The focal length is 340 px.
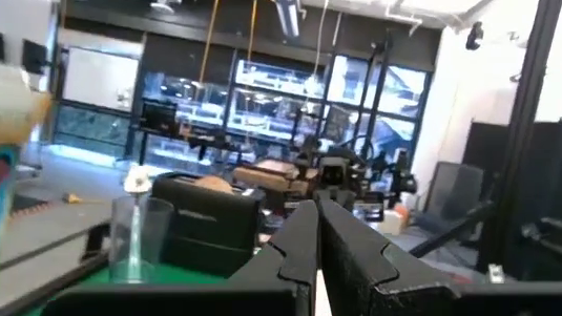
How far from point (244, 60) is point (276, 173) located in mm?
3165

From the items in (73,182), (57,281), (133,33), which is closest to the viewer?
(57,281)

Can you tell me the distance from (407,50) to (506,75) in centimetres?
133.6

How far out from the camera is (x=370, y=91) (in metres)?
4.925

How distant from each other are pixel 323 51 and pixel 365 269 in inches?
203.71

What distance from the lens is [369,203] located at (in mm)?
611

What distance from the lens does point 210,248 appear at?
2.114 feet

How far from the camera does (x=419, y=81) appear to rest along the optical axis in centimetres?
488.3

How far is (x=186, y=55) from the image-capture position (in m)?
4.998

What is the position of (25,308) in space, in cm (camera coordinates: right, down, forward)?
(-33.2, 19.5, 44.4)

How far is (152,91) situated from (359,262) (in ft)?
17.664

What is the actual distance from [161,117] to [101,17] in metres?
1.819

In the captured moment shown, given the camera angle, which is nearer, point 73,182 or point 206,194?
point 206,194

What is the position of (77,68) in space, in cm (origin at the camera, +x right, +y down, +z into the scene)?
(-302.1, -132.5, 504.6)

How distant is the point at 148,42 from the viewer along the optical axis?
16.504 ft

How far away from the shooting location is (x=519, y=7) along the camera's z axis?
392.1cm

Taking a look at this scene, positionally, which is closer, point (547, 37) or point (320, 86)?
point (547, 37)

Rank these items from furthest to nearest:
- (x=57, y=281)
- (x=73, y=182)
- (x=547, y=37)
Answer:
(x=73, y=182), (x=547, y=37), (x=57, y=281)

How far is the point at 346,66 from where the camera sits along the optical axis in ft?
16.207

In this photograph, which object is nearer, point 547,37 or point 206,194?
point 206,194

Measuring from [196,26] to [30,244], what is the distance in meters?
3.641

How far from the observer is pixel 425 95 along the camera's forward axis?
15.981ft

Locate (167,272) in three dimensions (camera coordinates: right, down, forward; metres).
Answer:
(-0.208, 0.210, 0.626)
